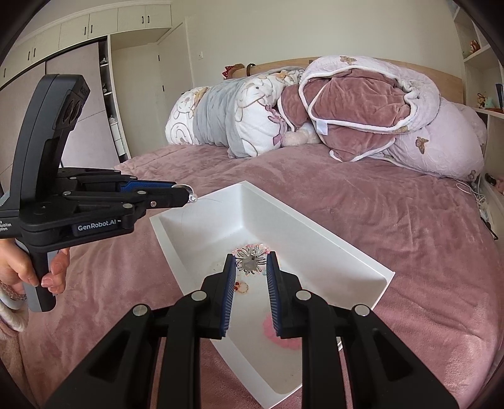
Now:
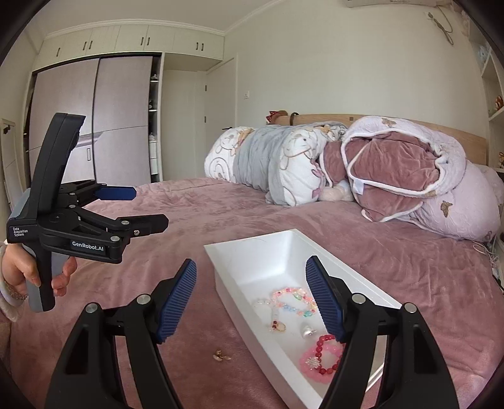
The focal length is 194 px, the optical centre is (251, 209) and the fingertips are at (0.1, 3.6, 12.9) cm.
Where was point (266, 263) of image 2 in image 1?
[222, 221]
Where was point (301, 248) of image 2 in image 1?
[254, 202]
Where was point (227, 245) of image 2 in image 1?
[173, 211]
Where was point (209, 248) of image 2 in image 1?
[155, 218]
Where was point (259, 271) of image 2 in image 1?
[215, 230]
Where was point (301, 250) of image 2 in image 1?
[254, 203]
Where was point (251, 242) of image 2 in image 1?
[200, 204]
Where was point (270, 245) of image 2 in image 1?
[221, 203]
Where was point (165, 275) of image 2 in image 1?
[128, 256]
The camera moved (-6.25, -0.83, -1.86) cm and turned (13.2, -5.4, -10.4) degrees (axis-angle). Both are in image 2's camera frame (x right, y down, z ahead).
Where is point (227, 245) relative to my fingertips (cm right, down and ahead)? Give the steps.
In image 1: (173, 211)
Lens distortion: too large to triangulate
Depth by eye ≈ 31.3 cm
Right of the camera ≈ -4.0 cm
Down from the camera ≈ 6.0 cm
From the fingertips = (right, down, depth) − fingertips = (-4.0, 6.0, 31.3) − (0.1, 3.6, 12.9) = (-4.1, 2.4, 18.4) cm
Between the fingers? no
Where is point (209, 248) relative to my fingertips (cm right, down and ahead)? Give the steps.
In image 1: (155, 218)
Lens distortion: too large to triangulate
Depth by eye ≈ 29.3 cm
Right of the camera ≈ -6.5 cm
Down from the camera ≈ 6.1 cm
From the fingertips = (right, down, depth) − fingertips = (-6.5, 6.1, 29.3) − (0.1, 3.6, 12.9) = (-6.6, 2.5, 16.4) cm
Between the fingers? no
